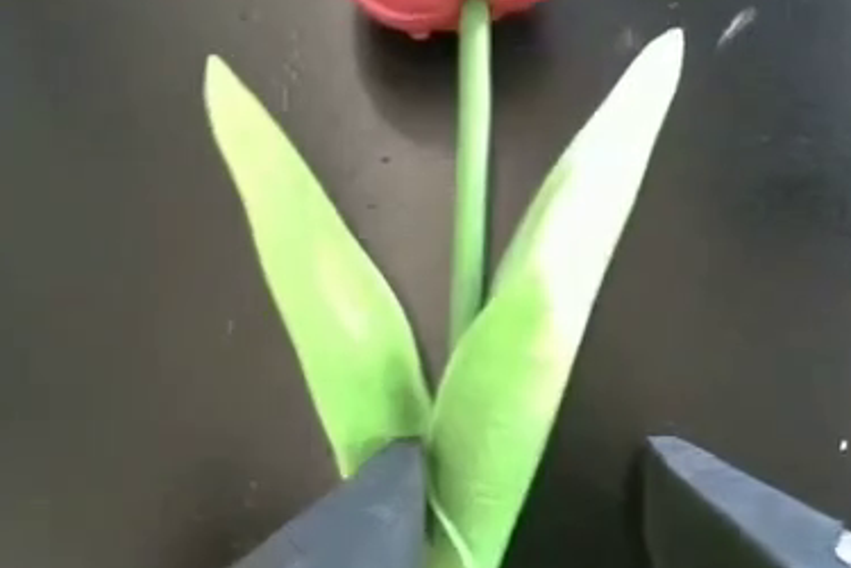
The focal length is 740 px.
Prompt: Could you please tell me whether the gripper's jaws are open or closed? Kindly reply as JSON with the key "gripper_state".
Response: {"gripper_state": "open"}

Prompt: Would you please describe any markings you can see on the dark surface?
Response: The dark surface has a few small pale scuffs and specks, including a whitish streak near the top right.

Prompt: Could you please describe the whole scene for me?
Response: What looks like an artificial flower lies on a dark surface, with a green stem, two long leaves and part of a red bloom cut off by the top edge of the photo. Bright light washes out much of the right-hand leaf. Two dark grey gripper jaws reach in from the bottom, and the left one overlaps the base of the leaves.

